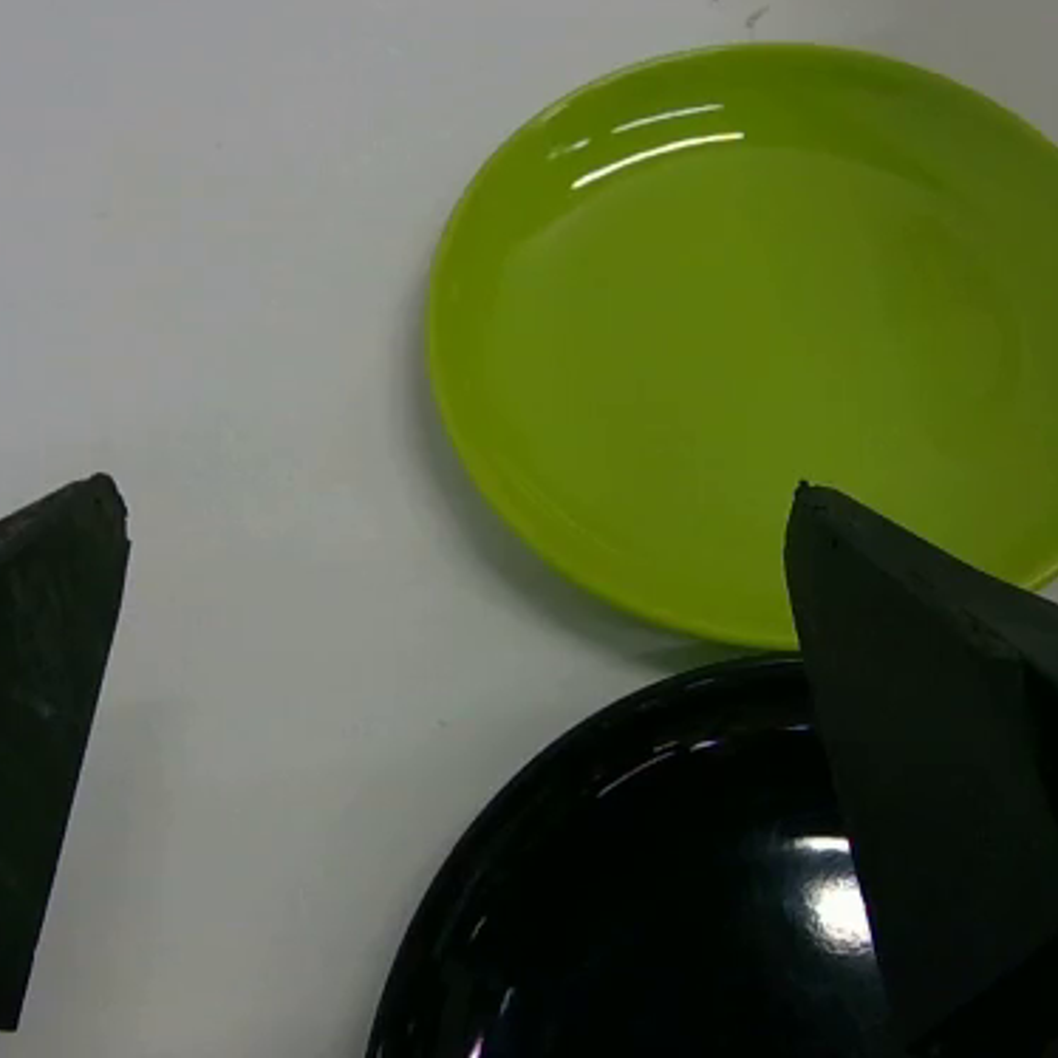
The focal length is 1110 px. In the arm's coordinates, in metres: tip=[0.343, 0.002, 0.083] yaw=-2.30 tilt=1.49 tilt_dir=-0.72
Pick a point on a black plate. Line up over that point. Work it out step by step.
Black plate: at (652, 895)
Spot straight below the gripper: (517, 709)
Offset right in the picture: about 0.023 m
Offset up in the picture: about -0.035 m
Picture right, in the arm's axes = (cos(yaw), sin(yaw)) = (cos(-2.30), sin(-2.30)) = (-0.666, -0.746)
Picture up, in the arm's axes = (-sin(yaw), cos(yaw)) = (0.746, -0.666)
Move = offset right * picture right + offset up * picture up = 0.023 * (-0.666, -0.746) + (-0.035) * (0.746, -0.666) = (-0.041, 0.006) m
Target = tip + move = (0.343, 0.002) + (-0.041, 0.006) = (0.302, 0.008) m
Distance to move = sqrt((-0.041)^2 + 0.006^2) = 0.041 m
Already lined up (within 0.02 m)? 0.041 >= 0.02, so no
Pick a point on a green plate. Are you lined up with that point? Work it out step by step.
Green plate: at (753, 267)
Spot straight below the gripper: (517, 709)
Offset right in the picture: about 0.057 m
Offset up in the picture: about 0.099 m
Picture right, in the arm's axes = (cos(yaw), sin(yaw)) = (cos(-2.30), sin(-2.30)) = (-0.666, -0.746)
Picture up, in the arm's axes = (-sin(yaw), cos(yaw)) = (0.746, -0.666)
Move = offset right * picture right + offset up * picture up = 0.057 * (-0.666, -0.746) + 0.099 * (0.746, -0.666) = (0.036, -0.108) m
Target = tip + move = (0.343, 0.002) + (0.036, -0.108) = (0.379, -0.106) m
Distance to move = sqrt(0.036^2 + (-0.108)^2) = 0.114 m
Lined up (within 0.02 m)? 0.114 >= 0.02, so no
